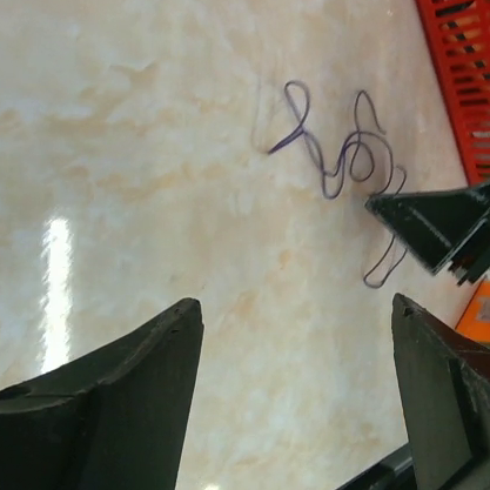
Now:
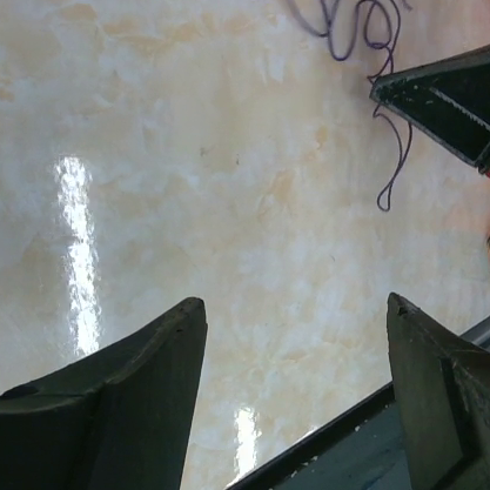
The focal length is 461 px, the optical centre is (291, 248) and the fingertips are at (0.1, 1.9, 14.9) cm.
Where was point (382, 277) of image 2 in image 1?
[338, 383]
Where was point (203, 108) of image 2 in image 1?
[176, 242]
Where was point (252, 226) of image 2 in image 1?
[212, 341]
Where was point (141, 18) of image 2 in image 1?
[128, 172]
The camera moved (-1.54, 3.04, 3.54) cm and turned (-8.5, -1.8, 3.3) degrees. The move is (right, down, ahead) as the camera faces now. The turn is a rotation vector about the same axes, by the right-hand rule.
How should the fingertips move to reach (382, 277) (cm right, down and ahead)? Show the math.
Match in image 1: (338, 383)
Lens distortion: small
Corrected for the turn = (338, 383) rotated by (8.5, 1.8, -3.3) degrees = (357, 309)
Shift in y = 309 - 277 = 32 px
Pixels from centre = 309 - 248 = 61 px
Depth = (focal length × move down - pixels from centre × move ahead) / shift = (461 × 3.04 - 61 × 3.54) / 32 = (1401.44 - 215.94) / 32 = 1185.5 / 32 = 37.0 cm
Right of the camera = (x - centre x) × depth / focal length = (382 - 291) × 37.0 / 461 = 7.3 cm
Down from the camera = (y - centre y) × depth / focal length = (277 - 248) × 37.0 / 461 = 2.3 cm
Offset = (right, down, depth) - fingertips = (7.3, 2.3, 37.0) - (0.1, 1.9, 14.9) = (7.2, 0.4, 22.1) cm
Between the fingers? no
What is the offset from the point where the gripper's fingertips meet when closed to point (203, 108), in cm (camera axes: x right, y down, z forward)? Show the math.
Match in image 1: (176, 242)
Lens distortion: small
Corrected for the turn = (176, 242) rotated by (8.5, 1.8, -3.3) degrees = (188, 180)
Shift in y = 180 - 108 = 72 px
Pixels from centre = 180 - 248 = -68 px
Depth = (focal length × move down - pixels from centre × move ahead) / shift = (461 × 3.04 - (-68) × 3.54) / 72 = (1401.44 - (-240.72)) / 72 = 1642.16 / 72 = 22.8 cm
Right of the camera = (x - centre x) × depth / focal length = (203 - 291) × 22.8 / 461 = -4.4 cm
Down from the camera = (y - centre y) × depth / focal length = (108 - 248) × 22.8 / 461 = -6.9 cm
Offset = (right, down, depth) - fingertips = (-4.4, -6.9, 22.8) - (0.1, 1.9, 14.9) = (-4.5, -8.8, 7.9) cm
Between the fingers? no
